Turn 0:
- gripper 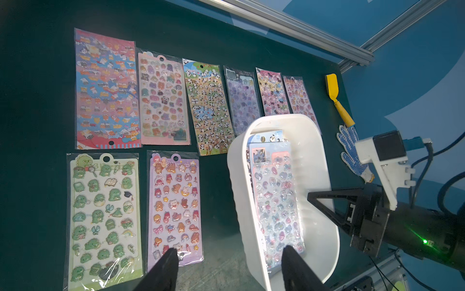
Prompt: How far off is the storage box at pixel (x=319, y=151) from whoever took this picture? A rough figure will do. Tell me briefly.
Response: 0.28 m, roughly.

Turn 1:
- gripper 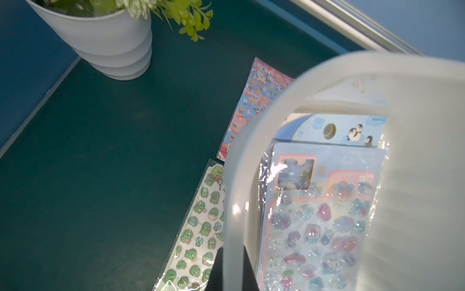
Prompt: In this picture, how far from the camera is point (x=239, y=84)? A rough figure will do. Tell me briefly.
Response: The camera is 0.31 m from point (x=239, y=84).

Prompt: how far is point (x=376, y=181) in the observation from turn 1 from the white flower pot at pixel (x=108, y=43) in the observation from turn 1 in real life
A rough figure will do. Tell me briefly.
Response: About 0.29 m, straight-line.

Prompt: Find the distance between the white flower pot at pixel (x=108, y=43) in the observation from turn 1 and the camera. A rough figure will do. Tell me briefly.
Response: Around 0.19 m.

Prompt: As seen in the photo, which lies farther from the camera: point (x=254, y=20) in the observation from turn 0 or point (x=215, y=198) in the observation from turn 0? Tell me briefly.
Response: Probably point (x=254, y=20) in the observation from turn 0.

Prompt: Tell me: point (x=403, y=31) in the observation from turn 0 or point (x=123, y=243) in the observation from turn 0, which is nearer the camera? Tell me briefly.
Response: It's point (x=123, y=243) in the observation from turn 0.

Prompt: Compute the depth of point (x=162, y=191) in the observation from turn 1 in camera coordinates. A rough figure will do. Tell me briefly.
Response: Looks like 0.25 m.

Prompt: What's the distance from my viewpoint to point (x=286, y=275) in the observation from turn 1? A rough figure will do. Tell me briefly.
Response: That's 0.12 m.

